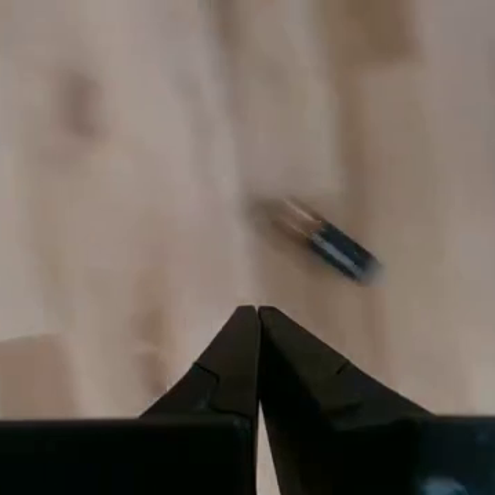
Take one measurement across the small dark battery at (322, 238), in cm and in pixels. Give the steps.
Real size ≈ 5.3 cm
Opposite edges: (275, 204), (372, 275)
Apparent size = √((372 - 275)² + (275 - 204)²) = 120 px
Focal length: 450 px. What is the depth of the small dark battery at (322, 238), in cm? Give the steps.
Depth = focal length · real size / apparent size = 450 · 5.3 / 120 = 19.9 cm
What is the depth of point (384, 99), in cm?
19.3
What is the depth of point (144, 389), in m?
0.21
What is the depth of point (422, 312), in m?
0.20
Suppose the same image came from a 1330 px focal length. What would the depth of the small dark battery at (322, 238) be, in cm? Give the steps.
Depth = focal length · real size / apparent size = 1330 · 5.3 / 120 = 58.7 cm
